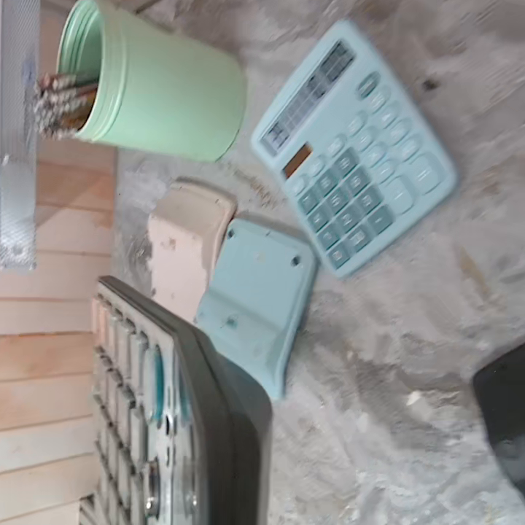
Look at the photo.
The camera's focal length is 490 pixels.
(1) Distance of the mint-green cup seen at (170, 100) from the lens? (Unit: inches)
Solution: About 16.9 in.
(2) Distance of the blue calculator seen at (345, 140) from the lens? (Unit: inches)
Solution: About 14.6 in.
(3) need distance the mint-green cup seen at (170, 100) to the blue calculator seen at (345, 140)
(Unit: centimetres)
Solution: That's roughly 16.0 cm.
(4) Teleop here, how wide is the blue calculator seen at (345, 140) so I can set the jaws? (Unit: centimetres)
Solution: It measures about 12.0 cm.
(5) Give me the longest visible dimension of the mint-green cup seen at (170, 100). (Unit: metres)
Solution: Roughly 0.174 m at its longest.
